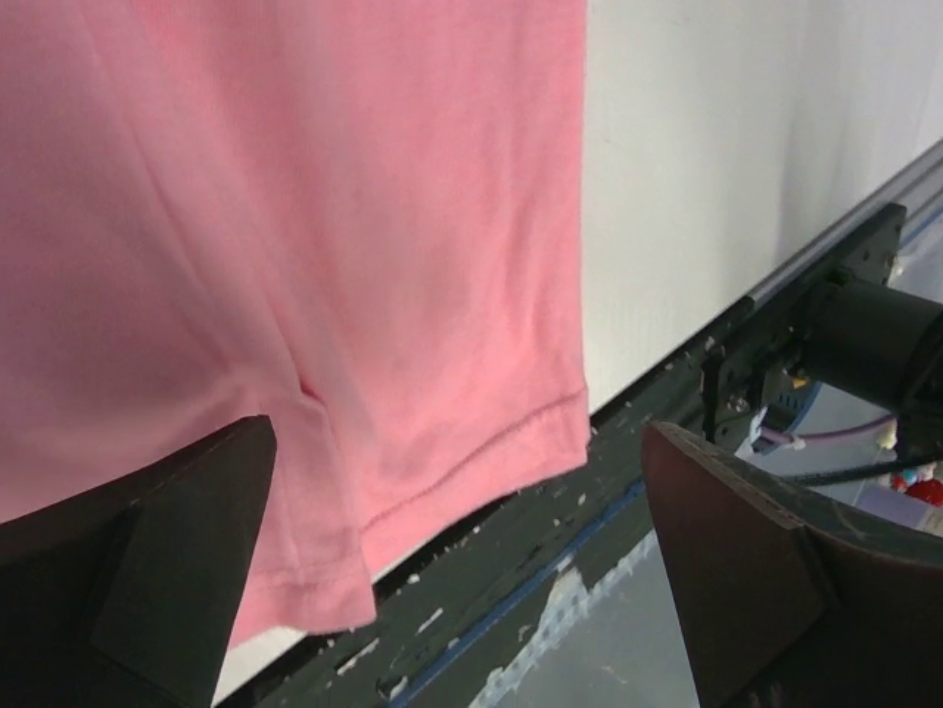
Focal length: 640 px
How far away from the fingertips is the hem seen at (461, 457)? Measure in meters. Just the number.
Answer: 0.076
